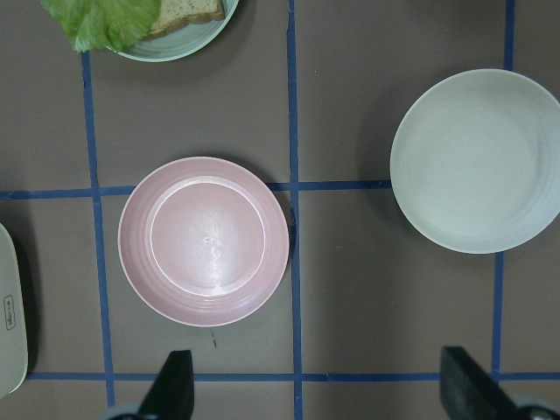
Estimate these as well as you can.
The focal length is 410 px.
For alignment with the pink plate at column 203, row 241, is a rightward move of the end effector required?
nope

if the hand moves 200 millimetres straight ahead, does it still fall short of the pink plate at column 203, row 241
yep

